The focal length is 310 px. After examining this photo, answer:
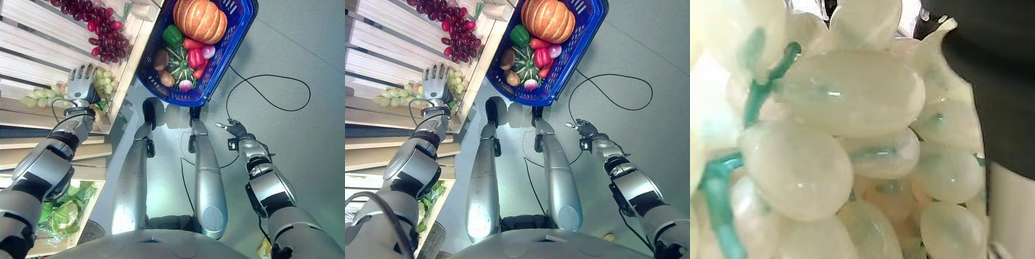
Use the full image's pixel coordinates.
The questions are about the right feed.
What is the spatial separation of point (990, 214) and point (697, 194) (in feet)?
0.228

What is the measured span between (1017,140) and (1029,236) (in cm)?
2.2

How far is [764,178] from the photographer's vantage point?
0.239 feet

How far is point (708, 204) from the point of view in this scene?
7.6 cm

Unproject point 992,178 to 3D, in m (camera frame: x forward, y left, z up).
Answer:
(0.068, -0.028, -0.011)

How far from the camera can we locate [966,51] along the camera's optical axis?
0.194ft

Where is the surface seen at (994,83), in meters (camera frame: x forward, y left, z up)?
(0.054, -0.022, 0.008)

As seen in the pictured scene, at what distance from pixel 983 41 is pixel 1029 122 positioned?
16 millimetres

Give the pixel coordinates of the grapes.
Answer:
[819, 154]

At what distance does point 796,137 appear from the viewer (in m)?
0.076

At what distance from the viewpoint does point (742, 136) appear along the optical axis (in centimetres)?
7.7

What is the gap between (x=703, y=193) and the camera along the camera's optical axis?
76mm

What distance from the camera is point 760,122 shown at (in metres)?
0.079

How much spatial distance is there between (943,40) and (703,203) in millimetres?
67

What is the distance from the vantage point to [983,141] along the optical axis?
0.067 meters
